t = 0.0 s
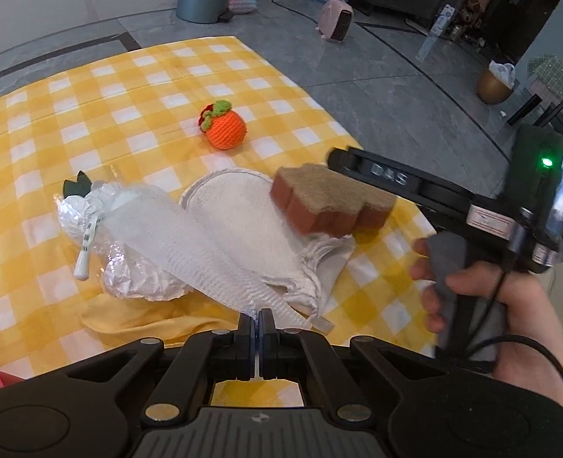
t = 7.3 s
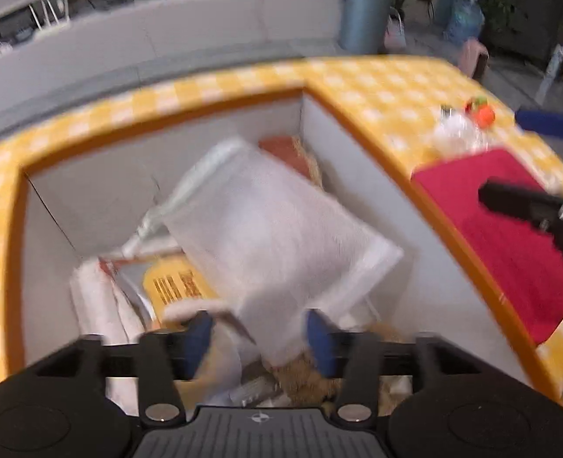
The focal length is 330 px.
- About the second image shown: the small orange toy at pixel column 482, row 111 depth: 0.409 m.
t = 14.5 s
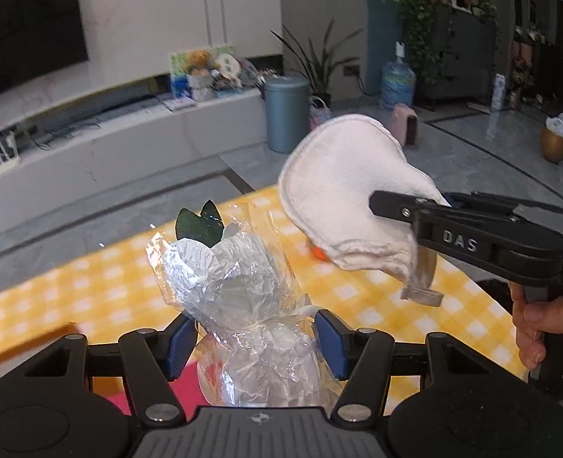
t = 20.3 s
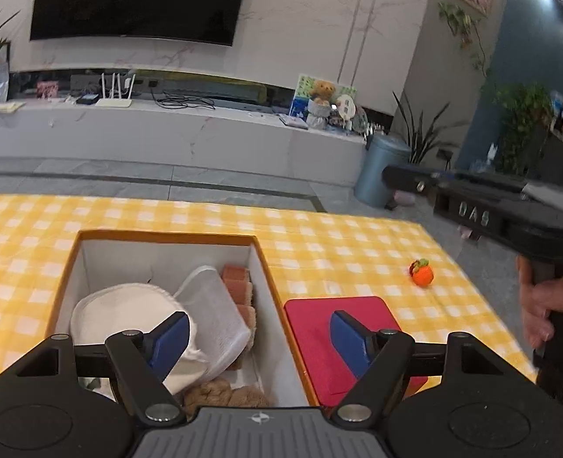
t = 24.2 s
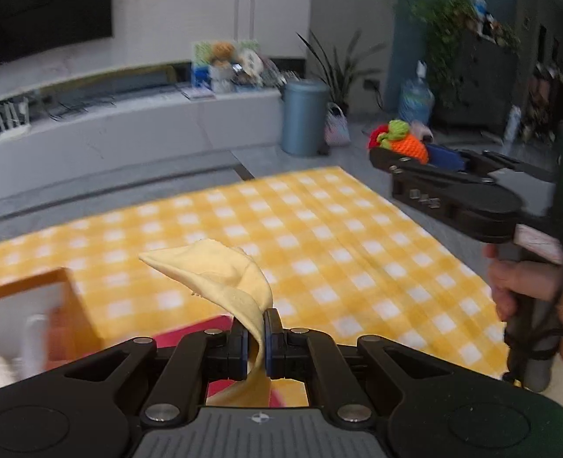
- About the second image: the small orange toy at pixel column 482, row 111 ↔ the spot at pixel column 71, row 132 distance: 0.583 m.
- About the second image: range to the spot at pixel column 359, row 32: 1.468 m.
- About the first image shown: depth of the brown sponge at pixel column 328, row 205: 0.261 m.
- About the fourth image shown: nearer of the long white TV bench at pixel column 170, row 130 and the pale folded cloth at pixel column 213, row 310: The pale folded cloth.
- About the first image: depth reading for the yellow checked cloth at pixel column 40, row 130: 0.269 m.
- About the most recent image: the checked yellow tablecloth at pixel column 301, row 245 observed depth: 0.479 m.
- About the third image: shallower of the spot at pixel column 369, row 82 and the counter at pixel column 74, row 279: The counter at pixel column 74, row 279.
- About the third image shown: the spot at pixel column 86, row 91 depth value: 1.435 m.
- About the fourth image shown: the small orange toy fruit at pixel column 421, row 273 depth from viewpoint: 0.584 m.
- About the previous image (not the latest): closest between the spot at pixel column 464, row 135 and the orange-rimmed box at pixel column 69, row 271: The orange-rimmed box at pixel column 69, row 271.
